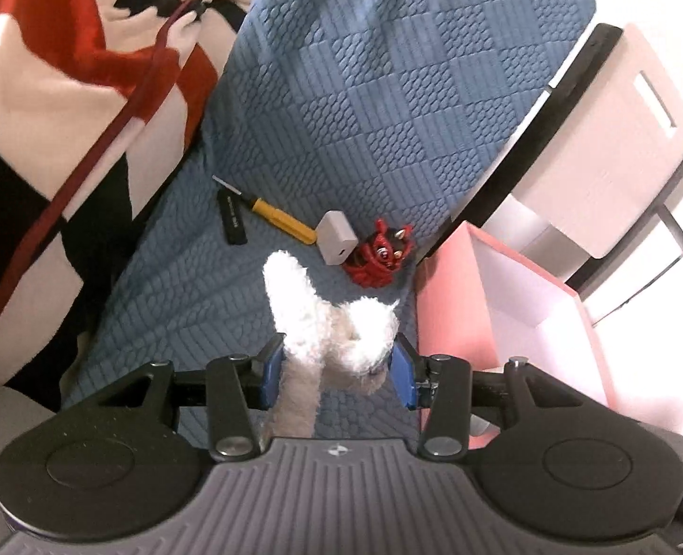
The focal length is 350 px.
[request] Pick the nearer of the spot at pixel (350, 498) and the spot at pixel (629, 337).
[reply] The spot at pixel (350, 498).
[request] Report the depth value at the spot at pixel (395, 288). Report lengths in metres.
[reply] About 0.503 m.
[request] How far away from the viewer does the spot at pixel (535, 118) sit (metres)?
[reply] About 0.399 m.
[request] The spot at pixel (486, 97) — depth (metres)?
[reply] About 0.368 m.
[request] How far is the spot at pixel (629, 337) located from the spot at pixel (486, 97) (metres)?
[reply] About 0.530 m.
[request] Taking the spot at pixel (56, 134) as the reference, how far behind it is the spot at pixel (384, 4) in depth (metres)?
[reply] About 0.134 m.
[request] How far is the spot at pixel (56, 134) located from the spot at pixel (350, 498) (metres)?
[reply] About 0.270 m.
